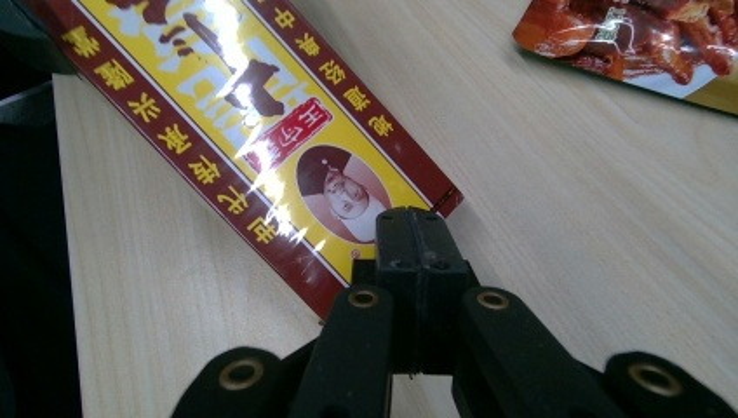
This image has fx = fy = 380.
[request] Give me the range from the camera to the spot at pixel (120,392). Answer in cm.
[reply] 13.3 centimetres.
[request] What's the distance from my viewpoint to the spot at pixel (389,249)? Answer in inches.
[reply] 3.2 inches.
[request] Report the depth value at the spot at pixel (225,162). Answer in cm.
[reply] 10.3 centimetres.
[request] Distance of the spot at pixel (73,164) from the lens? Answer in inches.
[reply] 7.1 inches.
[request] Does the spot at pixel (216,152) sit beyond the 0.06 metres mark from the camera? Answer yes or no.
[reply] Yes.
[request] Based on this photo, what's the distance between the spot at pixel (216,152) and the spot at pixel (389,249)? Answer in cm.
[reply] 5.6 centimetres.
